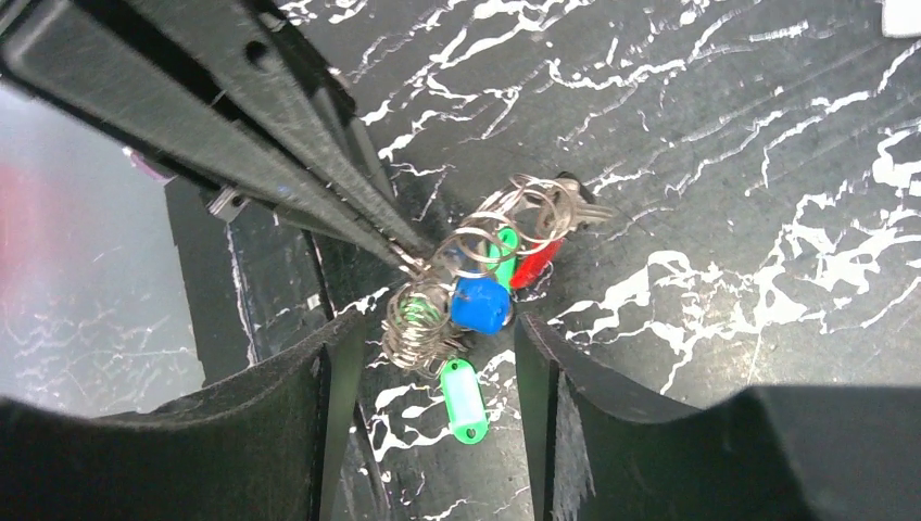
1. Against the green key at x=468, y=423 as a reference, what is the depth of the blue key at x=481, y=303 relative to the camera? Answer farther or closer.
closer
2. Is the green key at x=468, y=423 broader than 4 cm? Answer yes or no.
No.
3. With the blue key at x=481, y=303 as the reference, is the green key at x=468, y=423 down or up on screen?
down
